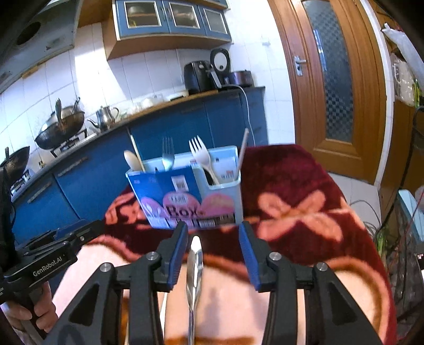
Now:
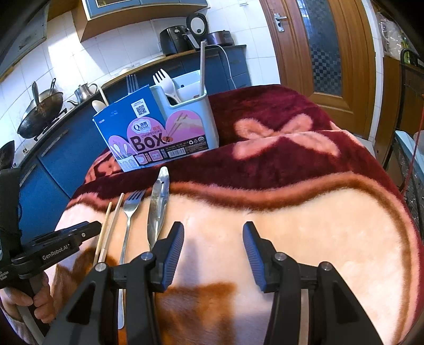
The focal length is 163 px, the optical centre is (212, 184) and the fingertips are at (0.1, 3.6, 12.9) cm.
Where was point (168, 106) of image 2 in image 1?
[207, 186]
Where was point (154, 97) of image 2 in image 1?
[195, 177]
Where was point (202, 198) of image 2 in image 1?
[232, 274]
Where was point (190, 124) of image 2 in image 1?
[223, 203]
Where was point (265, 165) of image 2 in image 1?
[283, 250]
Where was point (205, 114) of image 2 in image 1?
[237, 197]
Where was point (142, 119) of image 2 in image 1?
[181, 193]
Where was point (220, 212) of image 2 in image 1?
[246, 288]
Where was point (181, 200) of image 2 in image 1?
[214, 273]
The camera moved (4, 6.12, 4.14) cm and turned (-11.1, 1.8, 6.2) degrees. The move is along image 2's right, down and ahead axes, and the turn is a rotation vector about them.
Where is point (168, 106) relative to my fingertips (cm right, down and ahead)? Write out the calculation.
Match in image 1: (207, 186)
Lens distortion: too large to triangulate
Depth ≈ 18.7 cm
Right of the camera ≈ -5.7 cm
Down from the camera ≈ -10.1 cm
Offset = (right, down, depth) - fingertips = (-5.7, -10.1, 18.7) - (0.1, 3.6, 12.9) = (-5.8, -13.7, 5.8) cm
Between the fingers? no
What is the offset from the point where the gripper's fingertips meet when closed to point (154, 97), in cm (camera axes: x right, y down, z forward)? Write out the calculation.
Match in image 1: (195, 177)
Lens distortion: too large to triangulate
Depth ≈ 17.6 cm
Right of the camera ≈ -7.4 cm
Down from the camera ≈ -11.1 cm
Offset = (right, down, depth) - fingertips = (-7.4, -11.1, 17.6) - (0.1, 3.6, 12.9) = (-7.5, -14.7, 4.7) cm
Between the fingers? no
